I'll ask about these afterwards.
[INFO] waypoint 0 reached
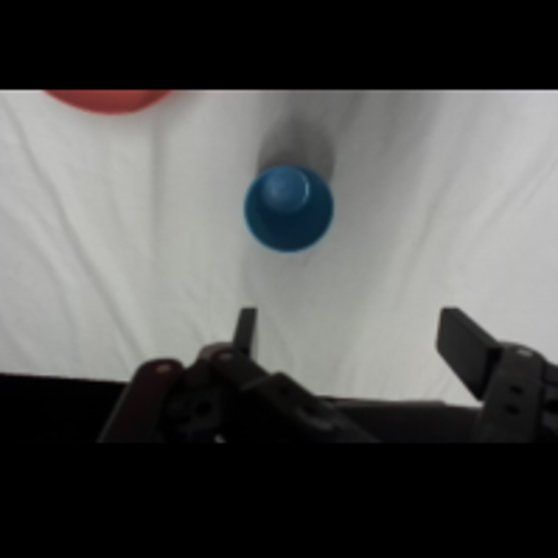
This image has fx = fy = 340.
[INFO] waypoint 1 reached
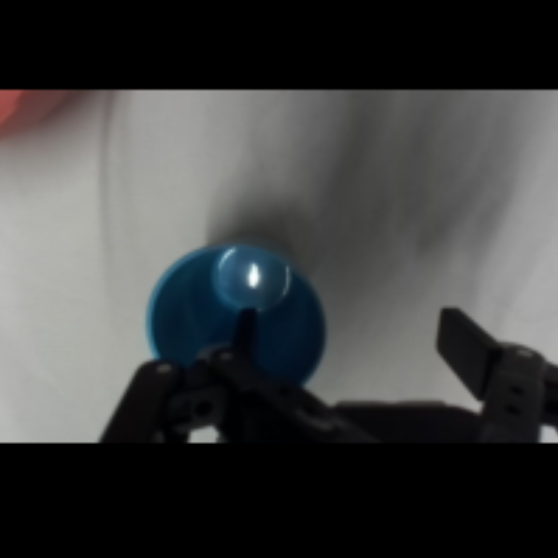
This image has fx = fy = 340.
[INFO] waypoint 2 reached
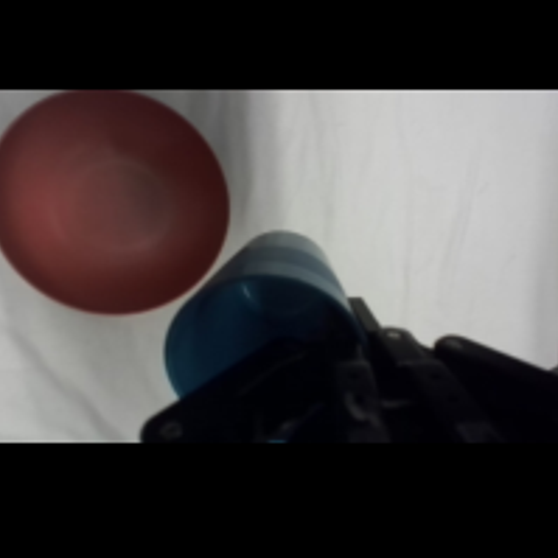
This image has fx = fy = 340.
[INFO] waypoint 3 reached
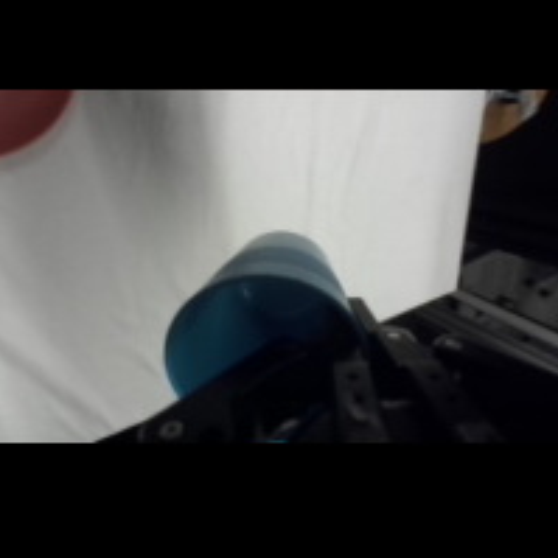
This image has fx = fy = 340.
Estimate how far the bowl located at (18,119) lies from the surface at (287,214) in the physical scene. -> Looks like 0.284 meters.
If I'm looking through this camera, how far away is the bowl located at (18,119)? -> Depth: 0.278 meters.
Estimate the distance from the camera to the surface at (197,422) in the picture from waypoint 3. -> The camera is 0.085 meters from the surface at (197,422) in the picture from waypoint 3.
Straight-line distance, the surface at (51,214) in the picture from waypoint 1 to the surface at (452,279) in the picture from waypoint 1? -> Approximately 0.262 meters.
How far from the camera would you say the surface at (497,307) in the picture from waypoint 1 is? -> About 0.221 meters from the camera.
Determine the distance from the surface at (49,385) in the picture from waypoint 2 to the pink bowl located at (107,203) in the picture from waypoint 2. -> Around 0.184 meters.
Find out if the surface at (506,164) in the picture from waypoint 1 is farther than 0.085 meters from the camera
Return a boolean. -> true
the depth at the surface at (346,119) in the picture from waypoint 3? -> 0.444 meters, roughly.
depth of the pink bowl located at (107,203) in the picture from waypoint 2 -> Its depth is about 0.318 meters.
